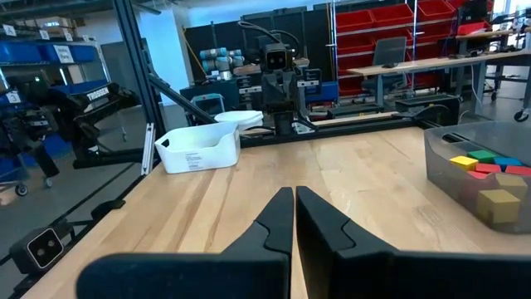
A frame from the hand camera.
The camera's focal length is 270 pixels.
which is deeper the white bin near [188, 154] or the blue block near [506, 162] the white bin
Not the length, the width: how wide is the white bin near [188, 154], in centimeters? about 19.2 centimeters
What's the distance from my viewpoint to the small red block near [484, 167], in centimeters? about 41.0 centimeters
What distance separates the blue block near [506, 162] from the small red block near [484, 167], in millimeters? about 39 millimeters
